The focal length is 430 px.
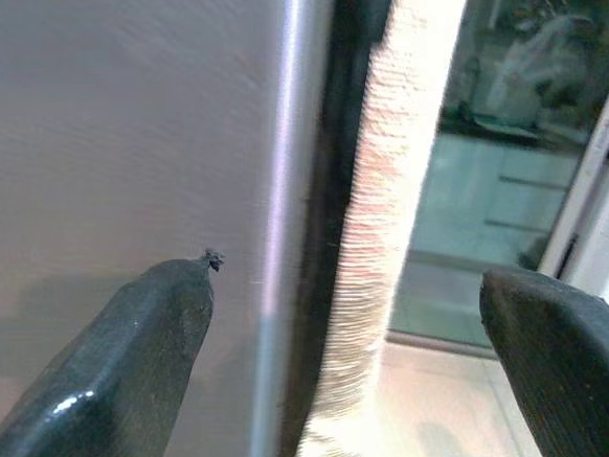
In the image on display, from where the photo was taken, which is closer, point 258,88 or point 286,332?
point 258,88

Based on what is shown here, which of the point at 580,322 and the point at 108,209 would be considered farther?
the point at 108,209

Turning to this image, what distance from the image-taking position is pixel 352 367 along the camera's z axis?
148 millimetres

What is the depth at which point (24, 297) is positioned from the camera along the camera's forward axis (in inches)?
5.64

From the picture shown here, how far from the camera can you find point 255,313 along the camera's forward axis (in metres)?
0.138

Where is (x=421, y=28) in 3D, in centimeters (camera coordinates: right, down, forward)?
(2.9, -5.0, 10.5)

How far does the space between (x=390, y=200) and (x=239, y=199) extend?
0.044m

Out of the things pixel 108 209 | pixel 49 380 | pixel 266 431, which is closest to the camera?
pixel 49 380

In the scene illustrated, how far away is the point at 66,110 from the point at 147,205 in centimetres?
3.2

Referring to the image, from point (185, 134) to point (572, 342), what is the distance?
98mm

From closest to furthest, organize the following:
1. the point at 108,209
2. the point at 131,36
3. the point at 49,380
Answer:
the point at 49,380, the point at 131,36, the point at 108,209

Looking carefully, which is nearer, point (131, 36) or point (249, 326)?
point (131, 36)

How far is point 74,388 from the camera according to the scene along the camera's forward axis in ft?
0.187

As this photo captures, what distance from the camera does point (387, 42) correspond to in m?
0.103

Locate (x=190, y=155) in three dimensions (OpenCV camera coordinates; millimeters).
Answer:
(-31, -20, 116)

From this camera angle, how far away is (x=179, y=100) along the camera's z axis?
0.110 metres

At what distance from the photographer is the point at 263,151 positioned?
114 mm

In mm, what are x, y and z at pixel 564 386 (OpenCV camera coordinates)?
(43, 26, 68)

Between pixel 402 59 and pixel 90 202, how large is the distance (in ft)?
0.313

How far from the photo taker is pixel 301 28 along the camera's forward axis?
0.330ft

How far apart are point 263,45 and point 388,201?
54mm

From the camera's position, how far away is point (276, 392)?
0.152 meters

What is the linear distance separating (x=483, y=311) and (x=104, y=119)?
0.108 metres
